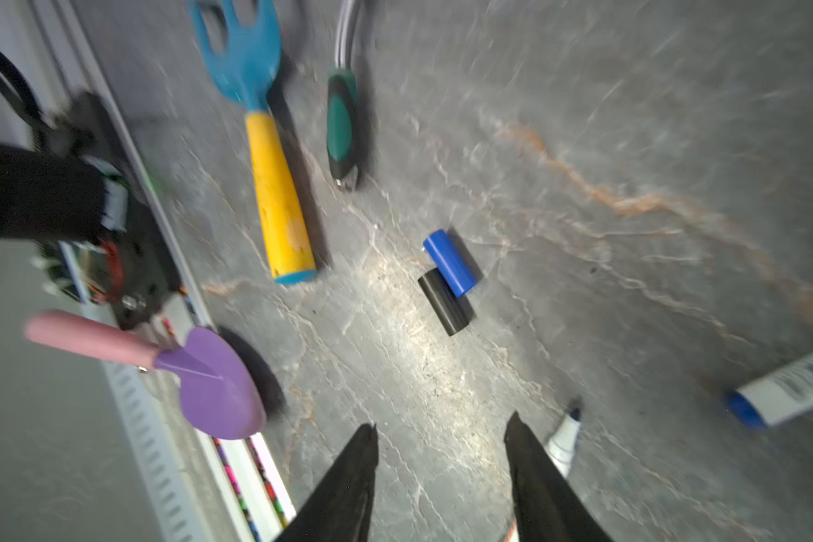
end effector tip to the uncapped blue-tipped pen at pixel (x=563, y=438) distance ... 3.3 inches.
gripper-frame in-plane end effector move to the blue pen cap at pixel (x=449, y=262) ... Right by 0.2 inches / up by 0.6 inches.
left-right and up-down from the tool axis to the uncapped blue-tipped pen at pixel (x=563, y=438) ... Right by 2.3 inches / down by 1.9 inches.
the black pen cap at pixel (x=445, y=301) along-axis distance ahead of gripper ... 3.0 inches.
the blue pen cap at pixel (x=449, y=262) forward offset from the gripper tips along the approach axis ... 3.3 inches.
